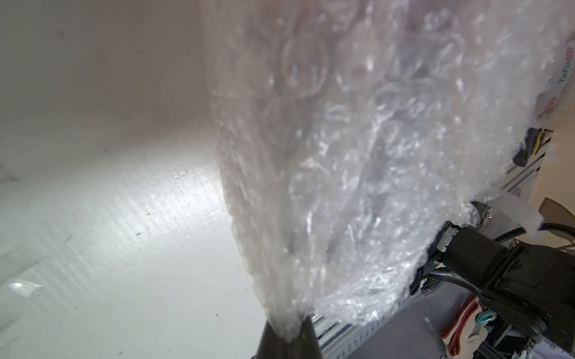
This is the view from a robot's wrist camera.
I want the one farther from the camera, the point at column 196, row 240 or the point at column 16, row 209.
The point at column 196, row 240.
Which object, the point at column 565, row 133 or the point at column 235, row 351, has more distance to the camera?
The point at column 565, row 133.
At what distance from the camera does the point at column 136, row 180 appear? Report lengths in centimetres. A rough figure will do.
About 13 centimetres.
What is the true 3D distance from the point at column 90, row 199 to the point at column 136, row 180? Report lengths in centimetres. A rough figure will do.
About 2 centimetres.
